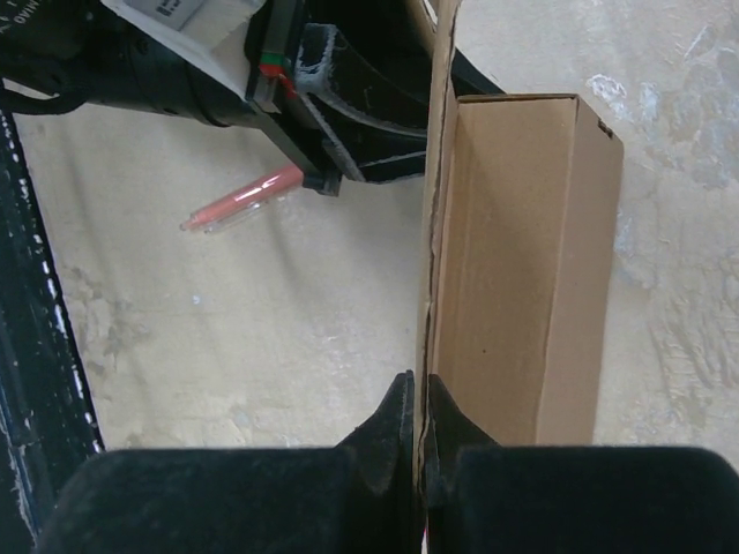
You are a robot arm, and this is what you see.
### how about pixel x=223, y=203, is it farther than 51 centimetres from the camera
Return a boolean.
false

### I want to know how far pixel x=471, y=28 is from the camera. (Unit: cm) Don't use digits.
twenty-eight centimetres

### Tell me the distance from the viewpoint to pixel x=281, y=358. (Unit: cm) Don't use digits.
thirty-two centimetres

### In this picture, how far from the camera is pixel x=82, y=302? (Unit: cm) Don't use digits.
thirty-six centimetres

### So how far away from us is pixel x=461, y=172 in this picture? (Unit: cm) Don't use digits.
twenty centimetres

### Looking at this photo, what's the depth of pixel x=27, y=416? (Unit: cm) Don't use digits.
thirty-seven centimetres

### How much distance separates the camera from pixel x=392, y=149? (Unit: cm) Don't use digits.
twenty-three centimetres

### How far would I have to move to get from pixel x=281, y=358 to pixel x=27, y=416 in a straight line? (Unit: cm) Don't use digits.
nineteen centimetres

